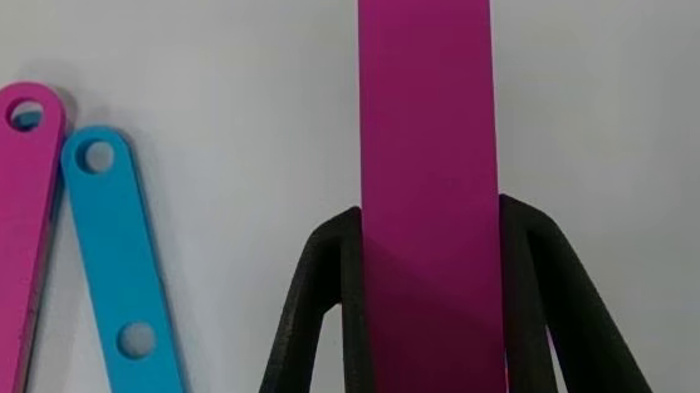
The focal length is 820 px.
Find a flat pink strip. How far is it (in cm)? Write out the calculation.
Location: (427, 183)
Edges: (362, 237), (499, 230)
Size in pixels = √((499 − 362)² + (237 − 230)²) = 137 px
Physical size ≈ 2.0 cm
Distance = focal length × physical size ÷ size in pixels = 820 × 2.0 ÷ 137 = 12.0 cm
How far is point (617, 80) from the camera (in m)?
0.240
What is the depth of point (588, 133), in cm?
23.6
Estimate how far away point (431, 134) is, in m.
0.122
